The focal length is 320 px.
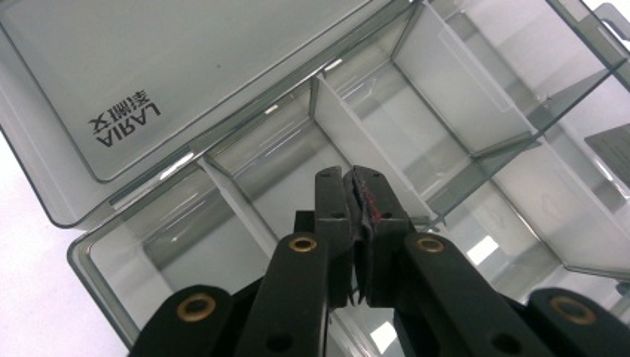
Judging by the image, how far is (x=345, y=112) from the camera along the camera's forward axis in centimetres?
11.1

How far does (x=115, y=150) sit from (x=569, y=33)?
0.224m

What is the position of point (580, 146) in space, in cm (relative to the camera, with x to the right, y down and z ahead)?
(12.8, -1.6, 15.5)

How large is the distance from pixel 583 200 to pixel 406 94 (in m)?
0.081

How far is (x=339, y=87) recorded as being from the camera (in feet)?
0.498

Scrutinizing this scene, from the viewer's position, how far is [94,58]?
0.486 feet

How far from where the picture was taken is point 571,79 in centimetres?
16.3

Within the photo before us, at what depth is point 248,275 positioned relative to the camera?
13.9cm

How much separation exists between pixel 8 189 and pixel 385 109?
17.0 cm

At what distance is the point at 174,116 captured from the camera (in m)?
0.143

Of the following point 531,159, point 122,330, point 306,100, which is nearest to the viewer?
point 122,330

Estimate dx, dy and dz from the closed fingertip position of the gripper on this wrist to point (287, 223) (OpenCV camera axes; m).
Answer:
(-0.022, 0.012, 0.029)

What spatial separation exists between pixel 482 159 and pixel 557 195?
33mm

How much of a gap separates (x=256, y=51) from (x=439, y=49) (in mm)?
82

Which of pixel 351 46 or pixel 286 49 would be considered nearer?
pixel 351 46

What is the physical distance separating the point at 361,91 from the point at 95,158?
116mm

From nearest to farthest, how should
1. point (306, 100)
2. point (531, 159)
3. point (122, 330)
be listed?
point (122, 330) < point (531, 159) < point (306, 100)

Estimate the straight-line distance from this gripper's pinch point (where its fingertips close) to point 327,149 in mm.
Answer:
40

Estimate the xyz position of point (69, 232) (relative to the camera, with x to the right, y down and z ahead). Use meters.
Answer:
(-0.106, 0.023, 0.137)

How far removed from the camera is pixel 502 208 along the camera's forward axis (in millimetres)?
149

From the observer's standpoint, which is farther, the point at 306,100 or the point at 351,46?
the point at 306,100

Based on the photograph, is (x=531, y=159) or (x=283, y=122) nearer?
(x=531, y=159)

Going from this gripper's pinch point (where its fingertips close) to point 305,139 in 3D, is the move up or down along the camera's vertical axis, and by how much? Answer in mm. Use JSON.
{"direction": "up", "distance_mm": 26}

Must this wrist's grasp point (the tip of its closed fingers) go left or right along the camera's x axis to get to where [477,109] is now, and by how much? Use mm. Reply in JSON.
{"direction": "right", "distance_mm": 55}

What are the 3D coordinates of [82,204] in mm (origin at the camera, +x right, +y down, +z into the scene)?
(-84, 9, 116)

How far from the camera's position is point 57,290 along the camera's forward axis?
0.438 ft

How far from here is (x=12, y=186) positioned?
0.454ft
